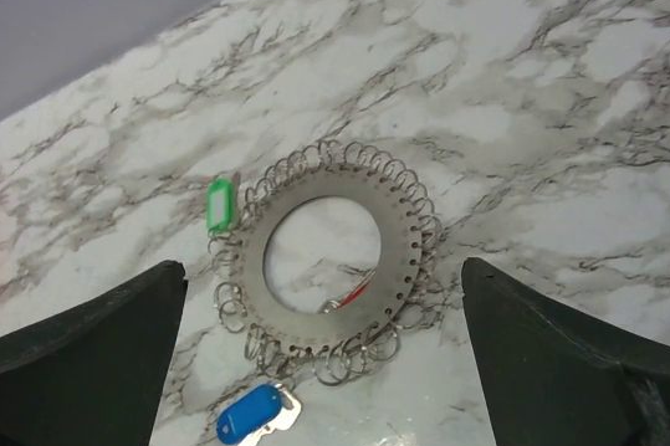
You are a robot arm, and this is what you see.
Question: Would the green-tagged key at x=219, y=193 appear on the left or right if this photo were shown mirrored? Answer in JSON.
Answer: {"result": "right"}

Question: Suppose the picture is drawn on a screen starting at its top row. Which shows up first, the green-tagged key at x=219, y=193 or the blue-tagged key at x=257, y=406? Answer in JSON.
Answer: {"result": "the green-tagged key"}

